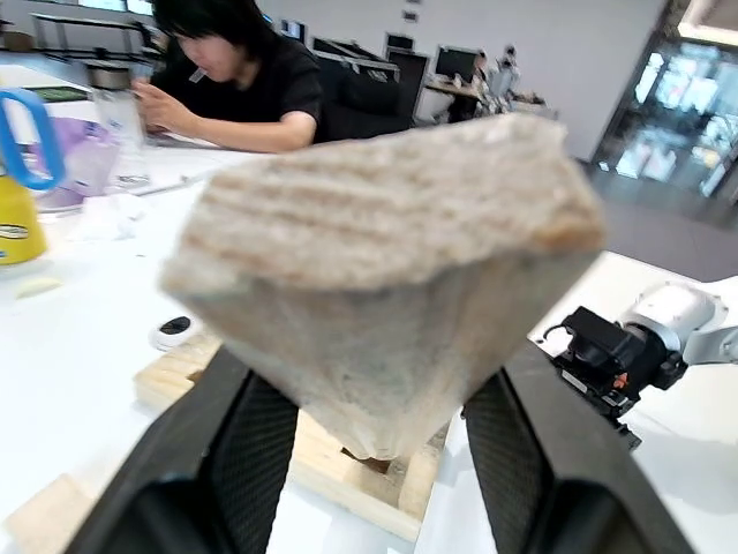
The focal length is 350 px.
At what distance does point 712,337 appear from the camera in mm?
267

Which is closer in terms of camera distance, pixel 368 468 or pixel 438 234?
pixel 438 234

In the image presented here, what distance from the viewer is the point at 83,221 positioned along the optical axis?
0.508 meters

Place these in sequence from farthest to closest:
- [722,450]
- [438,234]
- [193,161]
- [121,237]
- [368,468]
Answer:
[193,161] > [121,237] > [722,450] > [368,468] > [438,234]

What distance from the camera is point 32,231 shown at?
16.27 inches

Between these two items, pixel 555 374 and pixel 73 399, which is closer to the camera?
pixel 555 374

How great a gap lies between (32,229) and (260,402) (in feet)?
1.737

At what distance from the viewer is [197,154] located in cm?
83.9

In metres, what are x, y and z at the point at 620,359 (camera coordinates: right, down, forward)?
(0.158, 0.038, 0.226)

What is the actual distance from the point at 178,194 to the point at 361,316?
2.351 feet

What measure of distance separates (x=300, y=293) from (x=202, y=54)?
1.117 m

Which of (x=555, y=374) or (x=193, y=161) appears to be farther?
(x=193, y=161)

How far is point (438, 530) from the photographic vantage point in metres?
0.240

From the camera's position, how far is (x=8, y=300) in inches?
14.23

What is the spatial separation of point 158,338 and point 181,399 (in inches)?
13.15

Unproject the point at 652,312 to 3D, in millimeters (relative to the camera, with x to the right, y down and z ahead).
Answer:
(215, 10, 273)

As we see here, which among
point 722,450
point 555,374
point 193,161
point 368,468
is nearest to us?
point 555,374

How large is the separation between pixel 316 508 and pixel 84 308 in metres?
0.324

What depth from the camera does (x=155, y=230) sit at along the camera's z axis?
52.3 cm

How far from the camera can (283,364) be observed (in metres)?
0.061

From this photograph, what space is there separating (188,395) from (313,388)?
2.2cm

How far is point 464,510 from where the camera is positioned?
0.833 ft

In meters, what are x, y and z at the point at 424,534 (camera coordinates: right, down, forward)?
(0.033, 0.159, 0.237)
